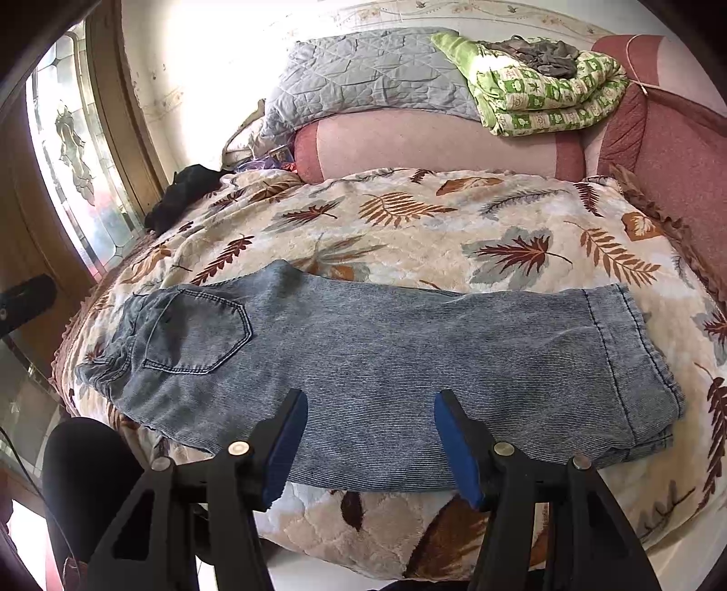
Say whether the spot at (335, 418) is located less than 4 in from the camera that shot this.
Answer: no
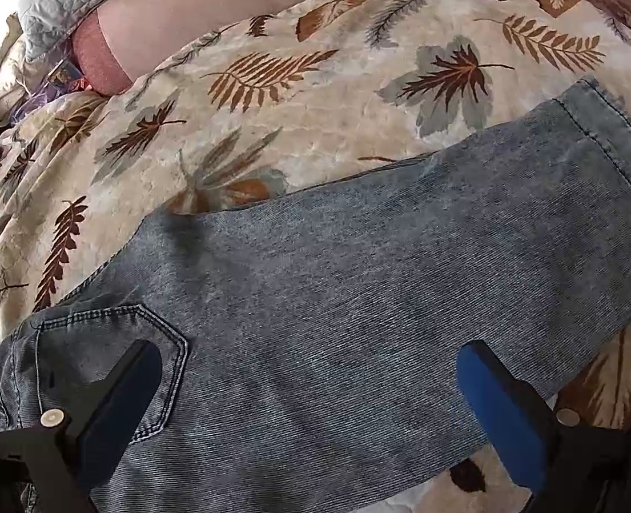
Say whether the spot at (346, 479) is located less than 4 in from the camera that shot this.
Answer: no
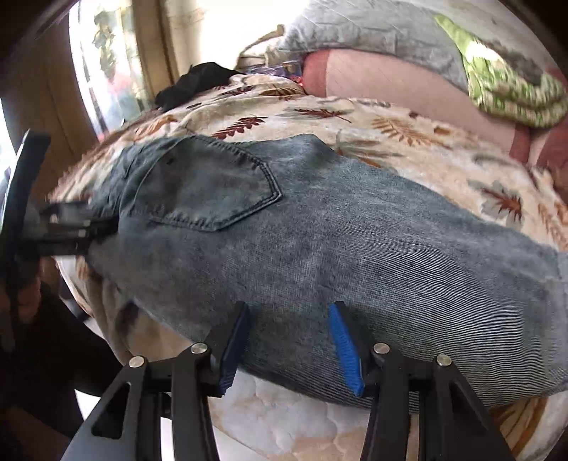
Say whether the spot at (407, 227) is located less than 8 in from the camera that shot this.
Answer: yes
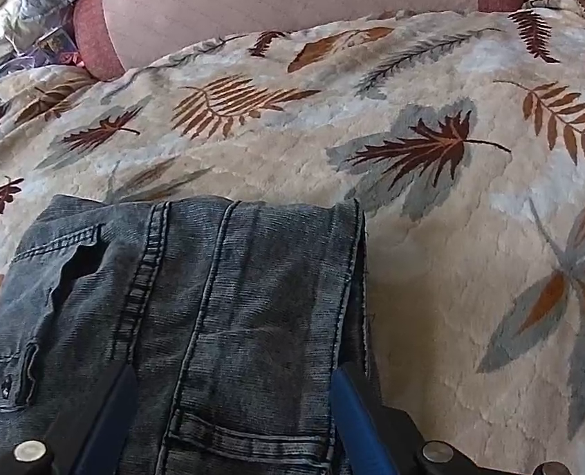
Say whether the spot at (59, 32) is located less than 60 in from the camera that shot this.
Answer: yes
